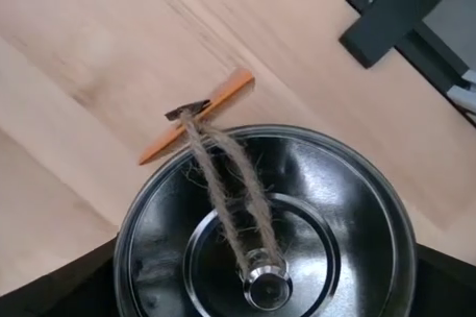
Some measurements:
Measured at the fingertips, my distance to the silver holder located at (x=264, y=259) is 1.0 in.
